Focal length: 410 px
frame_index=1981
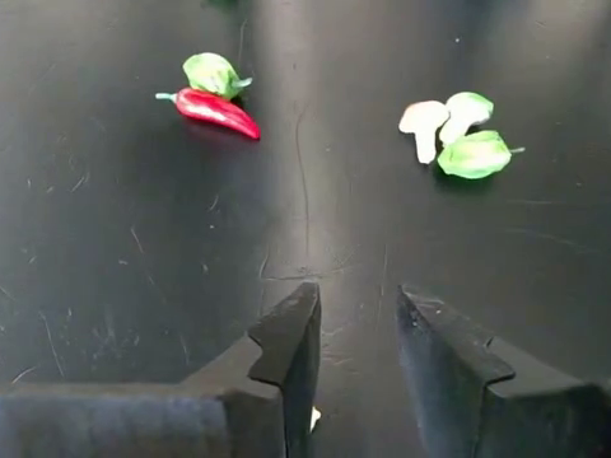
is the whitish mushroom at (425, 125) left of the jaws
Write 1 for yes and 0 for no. 0
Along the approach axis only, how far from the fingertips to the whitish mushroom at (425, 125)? 14.3 centimetres
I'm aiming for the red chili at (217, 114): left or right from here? left
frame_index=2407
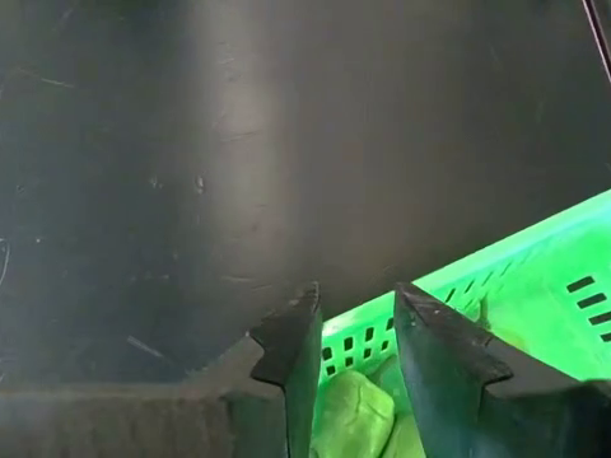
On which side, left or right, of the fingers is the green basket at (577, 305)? right
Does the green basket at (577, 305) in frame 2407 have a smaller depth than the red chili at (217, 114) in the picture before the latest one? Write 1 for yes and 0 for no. 1
